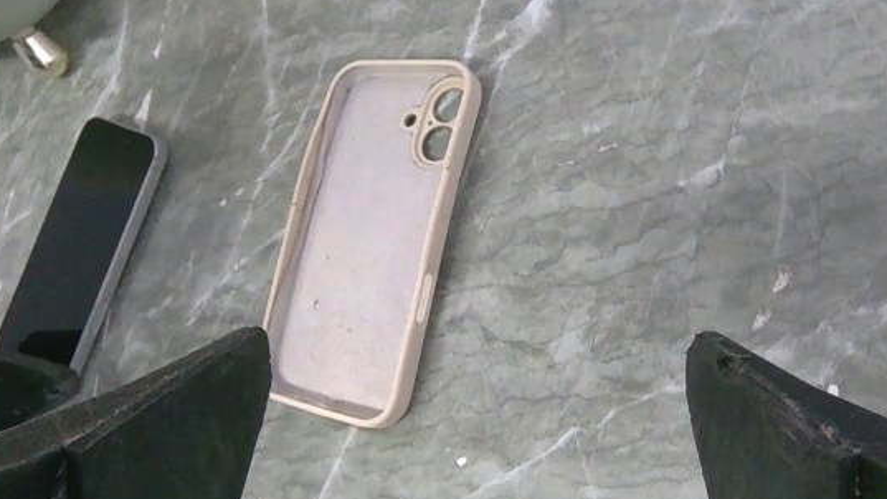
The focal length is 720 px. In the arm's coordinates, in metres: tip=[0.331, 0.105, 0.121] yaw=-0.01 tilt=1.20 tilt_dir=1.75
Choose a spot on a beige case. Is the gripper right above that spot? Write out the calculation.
Beige case: at (372, 197)
Going straight down, the gripper lands at: (632, 394)
Offset right in the picture ≈ -0.106 m
Offset up in the picture ≈ 0.087 m
Picture right, in the arm's axes = (cos(yaw), sin(yaw)) = (cos(-0.01), sin(-0.01)) = (1.000, -0.010)
Picture up, in the arm's axes = (-sin(yaw), cos(yaw)) = (0.010, 1.000)
Move = offset right * picture right + offset up * picture up = -0.106 * (1.000, -0.010) + 0.087 * (0.010, 1.000) = (-0.105, 0.088) m
New position = tip + move = (0.331, 0.105) + (-0.105, 0.088) = (0.226, 0.193) m
Length of the move = sqrt((-0.105)^2 + 0.088^2) = 0.137 m
Lined up (within 0.02 m)? 0.137 >= 0.02, so no
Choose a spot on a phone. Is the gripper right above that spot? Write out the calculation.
Phone: at (86, 238)
Going straight down, the gripper lands at: (632, 394)
Offset right in the picture ≈ -0.284 m
Offset up in the picture ≈ 0.090 m
Picture right, in the arm's axes = (cos(yaw), sin(yaw)) = (cos(-0.01), sin(-0.01)) = (1.000, -0.010)
Picture up, in the arm's axes = (-sin(yaw), cos(yaw)) = (0.010, 1.000)
Move = offset right * picture right + offset up * picture up = -0.284 * (1.000, -0.010) + 0.090 * (0.010, 1.000) = (-0.283, 0.093) m
New position = tip + move = (0.331, 0.105) + (-0.283, 0.093) = (0.048, 0.198) m
Length of the move = sqrt((-0.283)^2 + 0.093^2) = 0.298 m
Lined up (within 0.02 m)? 0.298 >= 0.02, so no
